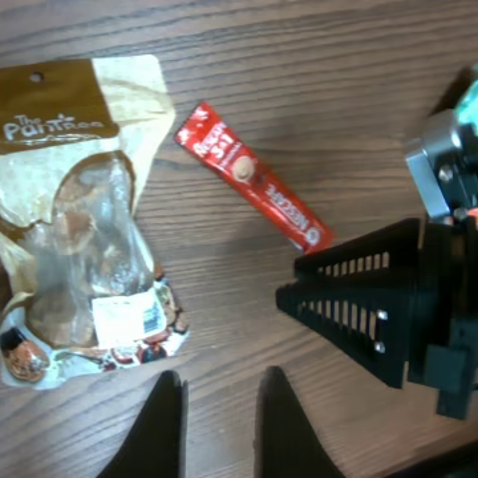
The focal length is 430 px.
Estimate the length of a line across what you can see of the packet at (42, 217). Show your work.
True size ≈ 20.0 cm
Edges: (26, 65), (60, 382)
Size in the image = √((60 − 26)² + (382 − 65)²) = 319 px
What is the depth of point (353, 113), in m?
0.351
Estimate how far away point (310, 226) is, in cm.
35.3
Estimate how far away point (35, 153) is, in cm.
23.8
